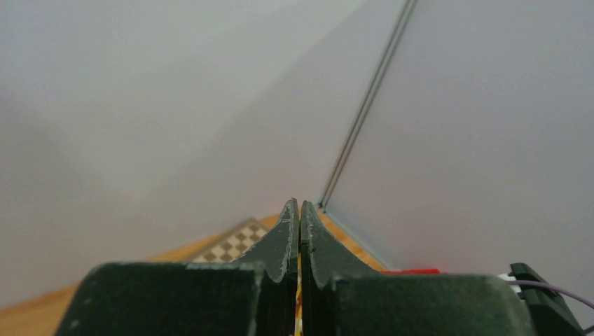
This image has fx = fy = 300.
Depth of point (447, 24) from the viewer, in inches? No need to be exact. 34 inches.
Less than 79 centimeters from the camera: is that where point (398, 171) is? No.
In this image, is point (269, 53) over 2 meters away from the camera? No.
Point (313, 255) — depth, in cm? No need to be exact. 8 centimeters.
